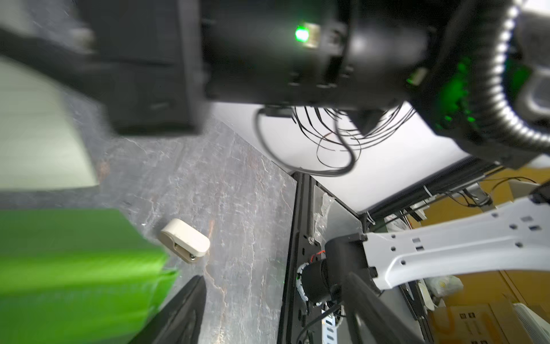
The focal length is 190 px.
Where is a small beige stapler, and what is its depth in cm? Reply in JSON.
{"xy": [185, 240], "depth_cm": 25.5}
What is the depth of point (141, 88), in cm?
5.2
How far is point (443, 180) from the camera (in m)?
0.537
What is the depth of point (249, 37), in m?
0.070
